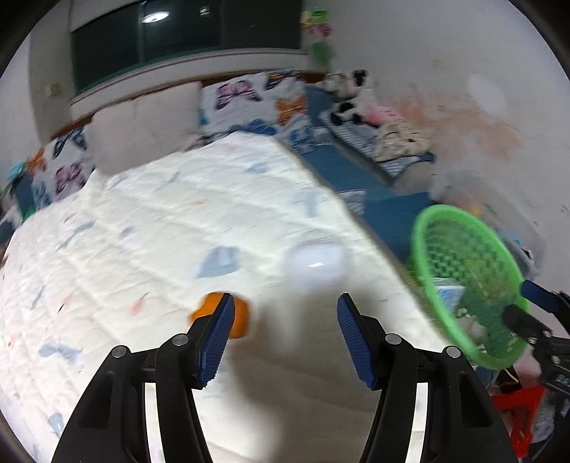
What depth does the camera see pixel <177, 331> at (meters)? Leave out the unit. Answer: 0.162
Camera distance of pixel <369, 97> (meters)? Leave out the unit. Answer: 0.915
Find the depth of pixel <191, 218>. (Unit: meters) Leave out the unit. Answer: 0.261
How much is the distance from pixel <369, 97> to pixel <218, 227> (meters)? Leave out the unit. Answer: 1.136
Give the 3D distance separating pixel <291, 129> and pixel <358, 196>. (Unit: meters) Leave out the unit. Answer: 0.501
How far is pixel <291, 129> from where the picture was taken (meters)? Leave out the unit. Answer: 1.004
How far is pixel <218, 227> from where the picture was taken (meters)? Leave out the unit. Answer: 0.251
